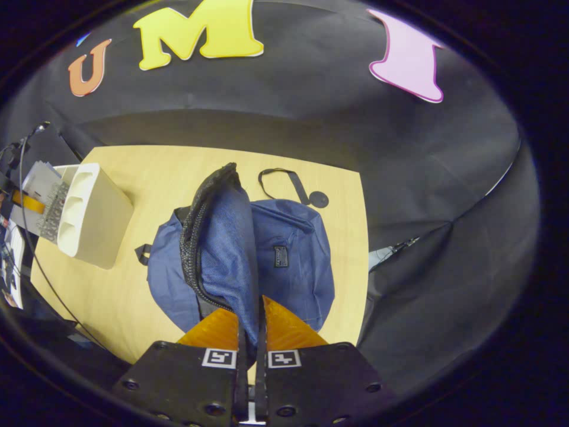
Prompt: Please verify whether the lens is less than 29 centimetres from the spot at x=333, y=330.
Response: no

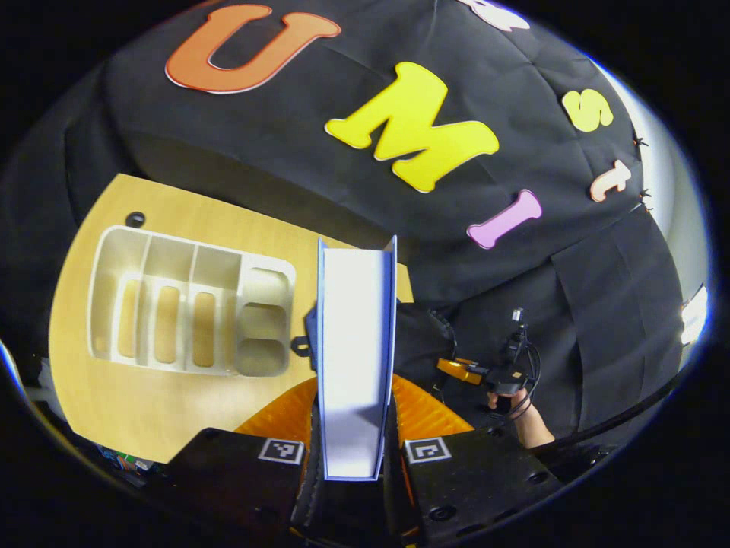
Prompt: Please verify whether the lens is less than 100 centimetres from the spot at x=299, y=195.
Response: yes

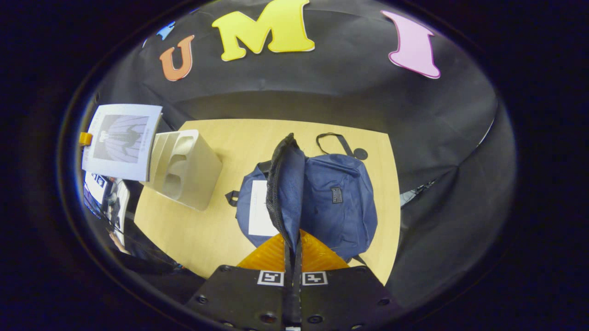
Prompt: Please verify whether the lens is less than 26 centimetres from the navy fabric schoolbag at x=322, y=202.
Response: no

